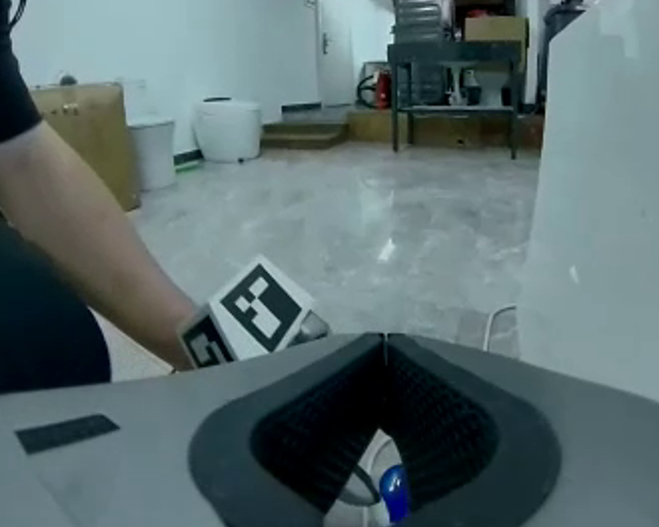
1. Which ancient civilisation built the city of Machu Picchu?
The Inca
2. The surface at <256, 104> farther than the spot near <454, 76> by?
0.31 m.
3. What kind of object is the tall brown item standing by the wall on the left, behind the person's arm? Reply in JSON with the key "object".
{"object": "cardboard box"}
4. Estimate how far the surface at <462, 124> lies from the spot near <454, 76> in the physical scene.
0.45 m.
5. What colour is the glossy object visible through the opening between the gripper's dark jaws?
Blue
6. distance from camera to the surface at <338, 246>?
1.00 m.
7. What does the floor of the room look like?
It is a shiny grey floor that reflects the light.
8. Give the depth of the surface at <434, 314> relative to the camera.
0.66 m.
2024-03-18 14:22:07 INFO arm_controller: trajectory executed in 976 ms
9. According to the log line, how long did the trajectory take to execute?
The trajectory took 976 ms to execute.
